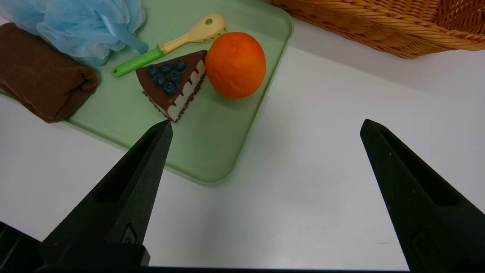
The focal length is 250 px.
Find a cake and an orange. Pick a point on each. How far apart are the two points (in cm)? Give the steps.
Cake: at (171, 79), depth ≈ 28.9 cm
Orange: at (235, 58), depth ≈ 26.7 cm
Gap in the image plane ≈ 7.8 cm
Depth gap = 28.9 - 26.7 = 2.2 cm
Straight-line distance = √(gap in the image plane² + depth gap²) = √(7.8² + 2.2²) = 8.1 cm
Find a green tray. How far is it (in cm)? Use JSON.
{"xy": [116, 115], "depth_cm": 33.3}
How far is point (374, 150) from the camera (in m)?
0.106
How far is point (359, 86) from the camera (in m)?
0.337
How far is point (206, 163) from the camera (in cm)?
31.6
